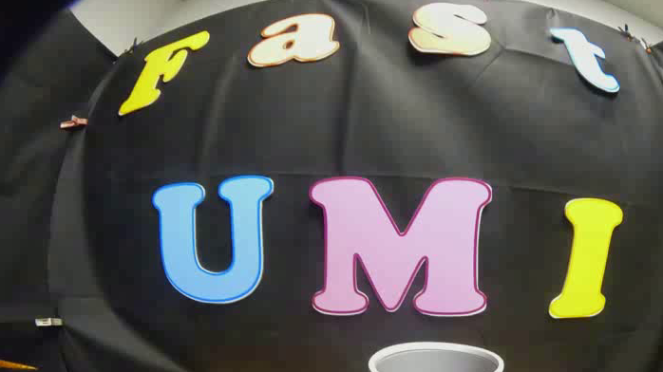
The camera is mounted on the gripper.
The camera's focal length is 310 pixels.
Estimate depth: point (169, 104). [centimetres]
~74.7 cm
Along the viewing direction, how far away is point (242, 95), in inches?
~27.8 in
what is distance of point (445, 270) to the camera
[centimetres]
~52.8 cm
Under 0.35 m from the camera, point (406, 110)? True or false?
False
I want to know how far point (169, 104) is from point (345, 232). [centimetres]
~64.4 cm
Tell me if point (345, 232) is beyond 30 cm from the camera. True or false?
True
